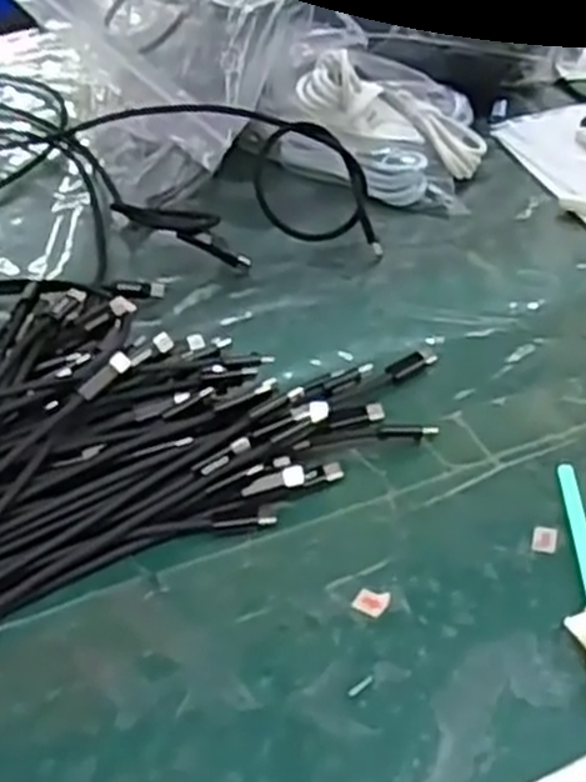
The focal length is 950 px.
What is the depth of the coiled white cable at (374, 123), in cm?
58.2
